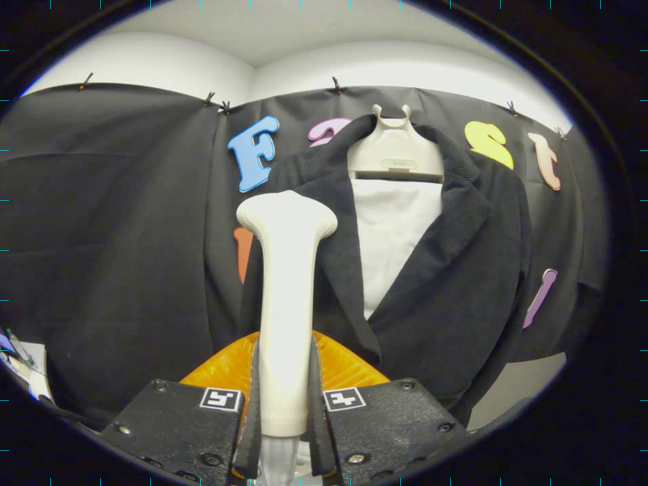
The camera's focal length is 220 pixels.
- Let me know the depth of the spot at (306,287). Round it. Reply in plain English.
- Estimated at 13cm.
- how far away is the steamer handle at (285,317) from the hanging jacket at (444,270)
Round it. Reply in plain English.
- Looks like 18cm.
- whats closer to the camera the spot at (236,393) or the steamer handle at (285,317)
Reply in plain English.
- I'd say the spot at (236,393).
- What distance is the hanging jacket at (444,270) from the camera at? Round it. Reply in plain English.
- 21cm.
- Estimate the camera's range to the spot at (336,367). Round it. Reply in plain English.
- Depth: 9cm.
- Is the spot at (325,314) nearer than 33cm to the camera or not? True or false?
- True.
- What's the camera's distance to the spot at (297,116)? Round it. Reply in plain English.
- 73cm or so.
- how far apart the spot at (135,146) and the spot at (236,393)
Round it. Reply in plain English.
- It comes to 85cm.
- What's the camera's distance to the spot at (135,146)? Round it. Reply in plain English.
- I'd say 45cm.
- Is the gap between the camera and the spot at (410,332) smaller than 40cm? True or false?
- True.
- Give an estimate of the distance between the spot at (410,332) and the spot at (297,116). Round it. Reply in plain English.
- Close to 89cm.
